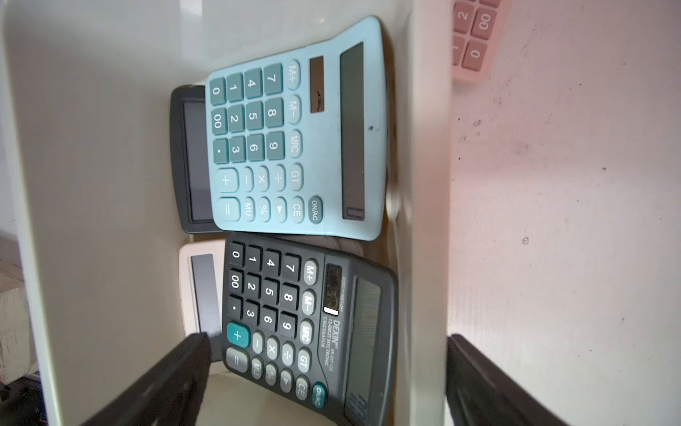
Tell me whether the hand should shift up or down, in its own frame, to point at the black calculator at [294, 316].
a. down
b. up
a. down
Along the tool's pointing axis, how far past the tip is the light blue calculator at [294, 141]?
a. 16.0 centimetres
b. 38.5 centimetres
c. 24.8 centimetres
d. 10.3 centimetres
d. 10.3 centimetres
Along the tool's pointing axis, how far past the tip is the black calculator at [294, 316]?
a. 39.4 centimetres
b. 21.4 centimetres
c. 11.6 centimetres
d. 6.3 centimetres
d. 6.3 centimetres
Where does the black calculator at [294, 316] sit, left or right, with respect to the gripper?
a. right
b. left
b. left
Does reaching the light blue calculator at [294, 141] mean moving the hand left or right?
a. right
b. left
b. left
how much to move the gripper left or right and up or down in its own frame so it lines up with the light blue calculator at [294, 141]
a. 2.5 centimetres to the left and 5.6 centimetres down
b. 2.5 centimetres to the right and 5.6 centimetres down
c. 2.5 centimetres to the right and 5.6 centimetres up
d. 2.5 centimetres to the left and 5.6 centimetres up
d. 2.5 centimetres to the left and 5.6 centimetres up
